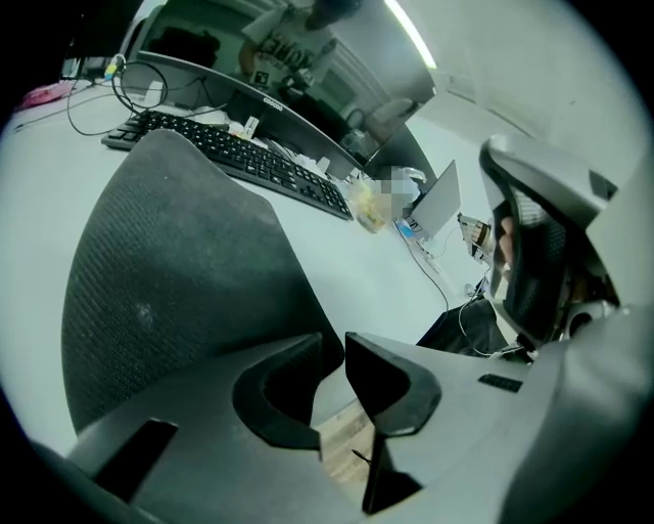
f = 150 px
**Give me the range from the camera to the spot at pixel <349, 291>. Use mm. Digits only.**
185

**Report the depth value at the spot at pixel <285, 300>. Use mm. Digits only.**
126

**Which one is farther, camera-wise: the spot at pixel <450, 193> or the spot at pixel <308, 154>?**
spot at pixel <450, 193>

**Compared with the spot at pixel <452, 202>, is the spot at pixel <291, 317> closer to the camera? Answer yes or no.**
Yes.

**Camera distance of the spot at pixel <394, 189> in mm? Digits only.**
342

